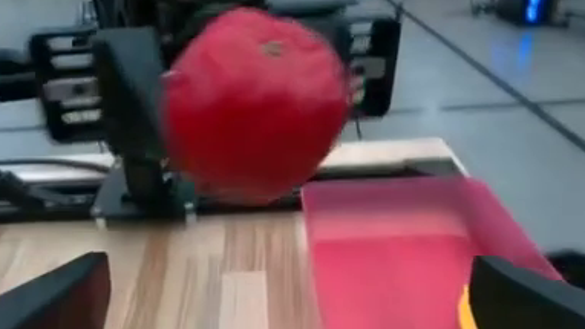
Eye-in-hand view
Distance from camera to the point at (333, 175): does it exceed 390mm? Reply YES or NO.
YES
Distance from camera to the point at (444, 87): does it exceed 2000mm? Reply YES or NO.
YES
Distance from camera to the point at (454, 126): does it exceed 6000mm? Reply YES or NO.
NO
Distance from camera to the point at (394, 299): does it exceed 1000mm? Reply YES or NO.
NO
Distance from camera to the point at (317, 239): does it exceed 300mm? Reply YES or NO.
YES
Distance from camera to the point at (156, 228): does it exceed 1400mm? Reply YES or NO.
NO
